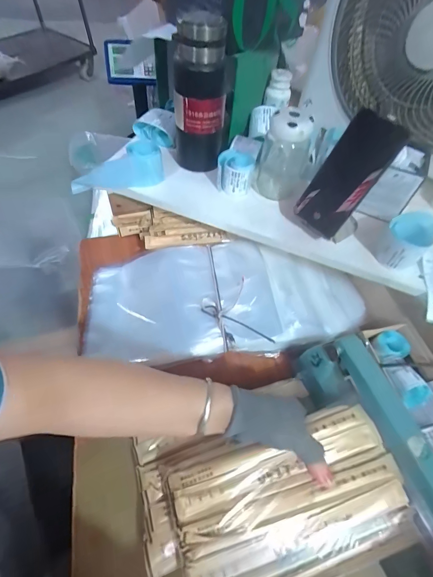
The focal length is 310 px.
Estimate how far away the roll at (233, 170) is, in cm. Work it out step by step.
Edge pixels: (235, 150), (235, 196)
Physical span ≈ 8.0 cm
Span in the image = 196 - 150 = 46 px
Depth = focal length × physical span / span in the image = 310 × 8.0 / 46 = 53.9 cm
